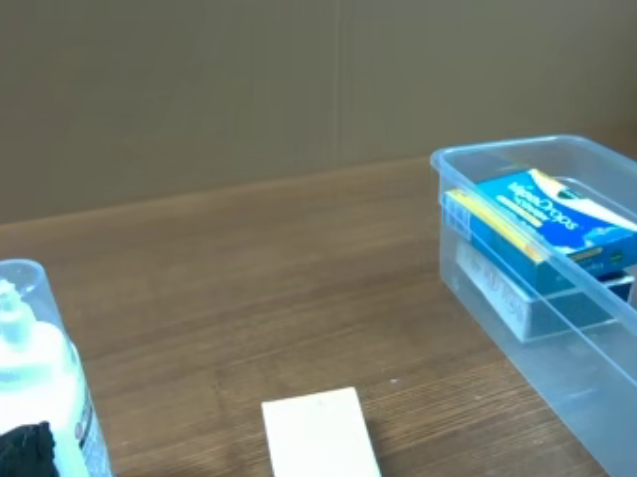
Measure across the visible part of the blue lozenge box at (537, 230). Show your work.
True size ≈ 10.1 cm
Edges: (472, 194), (613, 273)
Size in the image = sqrt((613 - 472)^2 + (273 - 194)^2) = 162 px
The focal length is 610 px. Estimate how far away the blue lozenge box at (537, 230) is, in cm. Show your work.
Depth = focal length * true size / size in the image = 610 * 10.1 / 162 = 38.0 cm
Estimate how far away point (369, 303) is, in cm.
44.6
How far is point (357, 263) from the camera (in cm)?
49.5
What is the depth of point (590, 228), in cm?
37.9
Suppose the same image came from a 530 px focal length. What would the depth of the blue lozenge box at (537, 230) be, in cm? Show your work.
Depth = focal length * true size / size in the image = 530 * 10.1 / 162 = 33.0 cm
